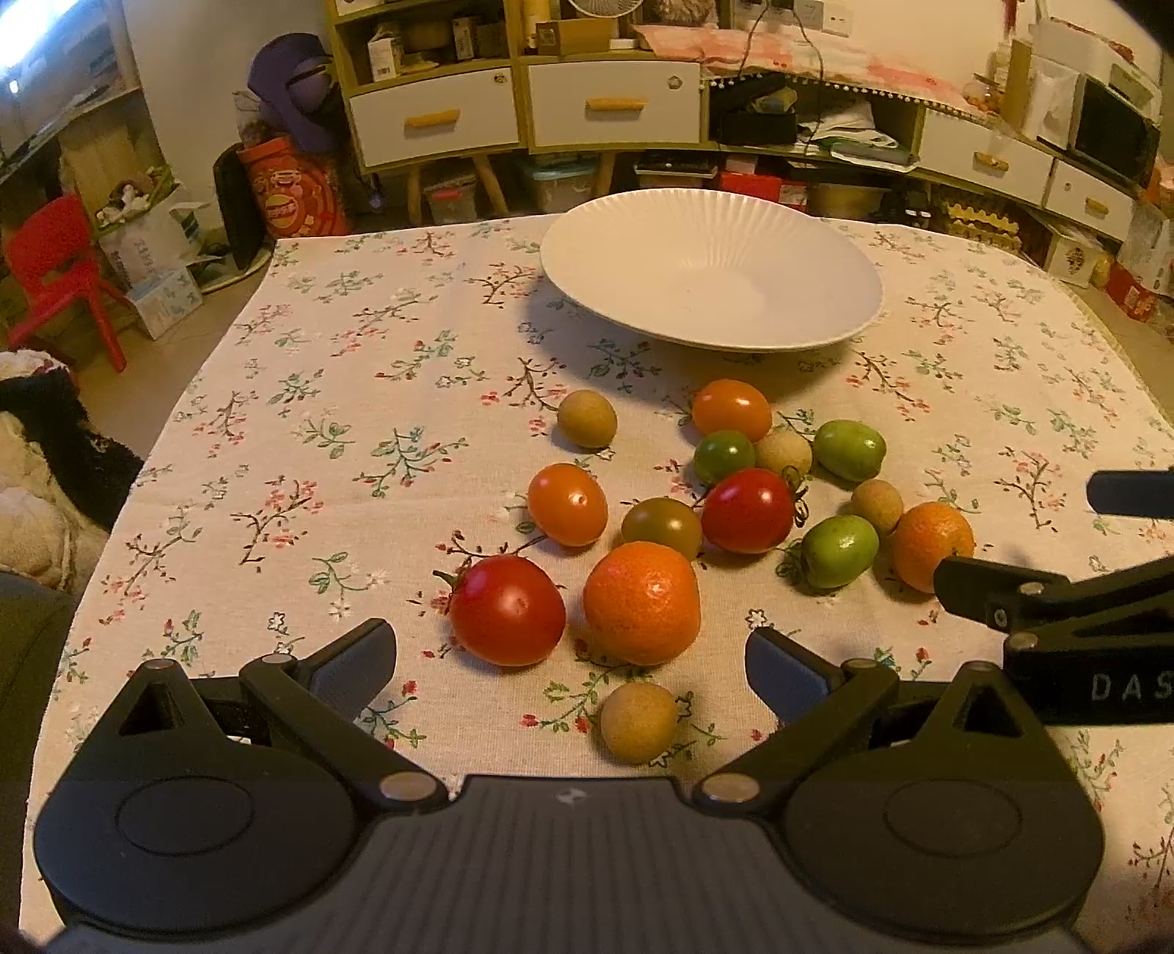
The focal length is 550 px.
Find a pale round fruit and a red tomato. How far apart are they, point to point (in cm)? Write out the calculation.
Pale round fruit: at (637, 717), depth ≈ 16.4 cm
Red tomato: at (748, 514), depth ≈ 20.0 cm
Difference in the image plane ≈ 7.8 cm
Depth difference = 20.0 - 16.4 = 3.6 cm
Total distance = √(difference in the image plane² + depth difference²) = √(7.8² + 3.6²) = 8.6 cm
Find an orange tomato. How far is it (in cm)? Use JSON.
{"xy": [723, 405], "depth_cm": 24.0}
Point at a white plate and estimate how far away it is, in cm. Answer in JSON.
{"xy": [690, 266], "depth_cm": 34.6}
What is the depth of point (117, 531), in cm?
24.7
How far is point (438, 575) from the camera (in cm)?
22.3
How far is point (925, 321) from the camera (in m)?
0.314
